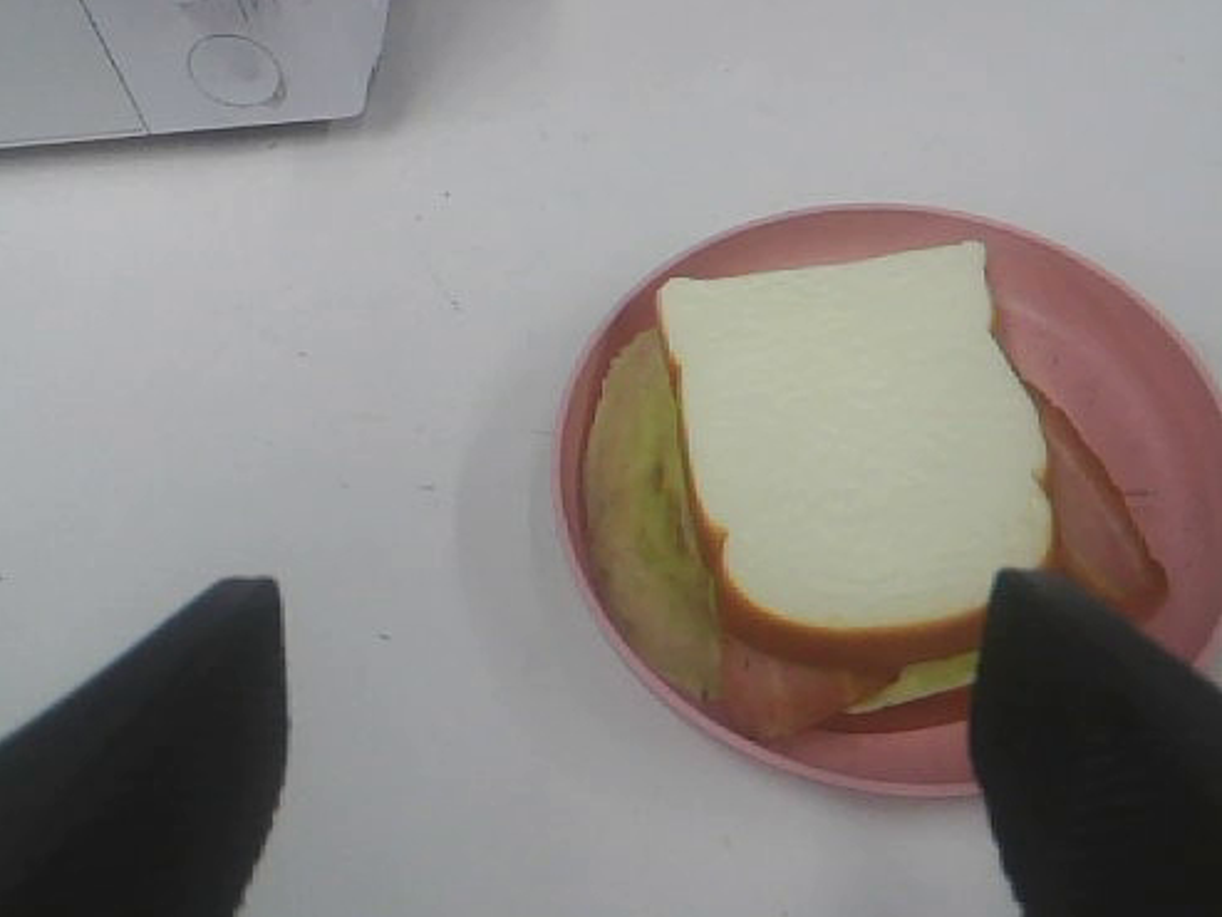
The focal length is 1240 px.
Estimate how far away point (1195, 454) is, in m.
0.39
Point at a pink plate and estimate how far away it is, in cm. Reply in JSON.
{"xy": [1079, 333], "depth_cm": 42.7}
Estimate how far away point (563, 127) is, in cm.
53.7
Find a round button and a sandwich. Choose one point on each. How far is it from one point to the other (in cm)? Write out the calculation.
Round button: at (236, 68), depth: about 50.2 cm
Sandwich: at (824, 457), depth: about 35.7 cm
Gap in the image plane: about 25.8 cm
Depth gap = 50.2 - 35.7 = 14.5 cm
Straight-line distance = sqrt(gap in the image plane^2 + depth gap^2) = sqrt(25.8^2 + 14.5^2) = 29.6 cm
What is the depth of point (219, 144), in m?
0.55
